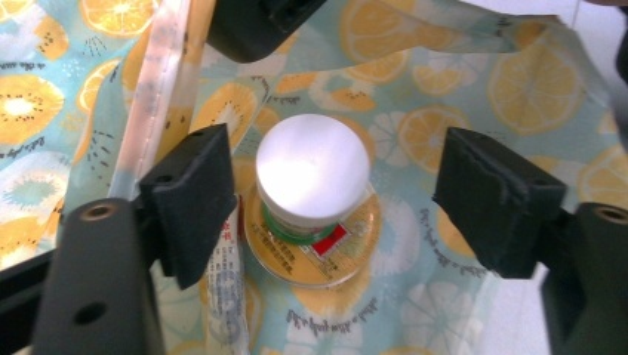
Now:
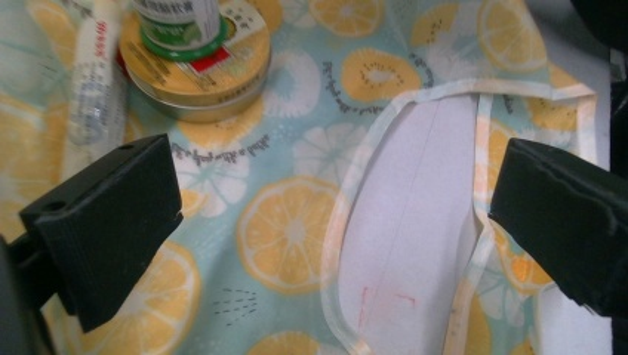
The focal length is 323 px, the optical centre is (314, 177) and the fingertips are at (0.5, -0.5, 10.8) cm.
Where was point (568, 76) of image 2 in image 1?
out of view
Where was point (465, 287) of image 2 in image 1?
out of view
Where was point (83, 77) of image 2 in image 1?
[217, 266]
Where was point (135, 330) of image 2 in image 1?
out of view
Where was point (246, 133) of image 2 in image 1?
[357, 300]
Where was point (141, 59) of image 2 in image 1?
[267, 245]
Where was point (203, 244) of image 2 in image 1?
out of view
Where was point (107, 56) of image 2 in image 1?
[233, 238]
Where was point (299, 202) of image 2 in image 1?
out of view
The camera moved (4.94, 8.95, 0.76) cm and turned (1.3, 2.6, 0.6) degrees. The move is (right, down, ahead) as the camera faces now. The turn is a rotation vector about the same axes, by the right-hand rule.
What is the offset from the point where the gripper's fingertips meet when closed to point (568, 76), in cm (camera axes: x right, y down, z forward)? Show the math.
Match in image 1: out of view, so can't triangulate
Estimated depth ~ 17.8 cm
Right of the camera ~ 14.2 cm
Down from the camera ~ -5.7 cm
Offset = (right, down, depth) - fingertips = (14.2, -5.7, 17.8) - (0.5, -0.5, 10.8) = (13.7, -5.2, 7.0) cm
Would the fingertips close on that exact spot? no
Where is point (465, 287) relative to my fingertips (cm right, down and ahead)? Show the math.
Match in image 1: out of view, so can't triangulate
Estimated depth ~ 14.6 cm
Right of the camera = (x - centre x) * depth / focal length = (465 - 314) * 14.6 / 323 = 6.8 cm
Down from the camera = (y - centre y) * depth / focal length = (287 - 177) * 14.6 / 323 = 5.0 cm
Offset = (right, down, depth) - fingertips = (6.8, 5.0, 14.6) - (0.5, -0.5, 10.8) = (6.3, 5.5, 3.8) cm
Would the fingertips close on that exact spot? no
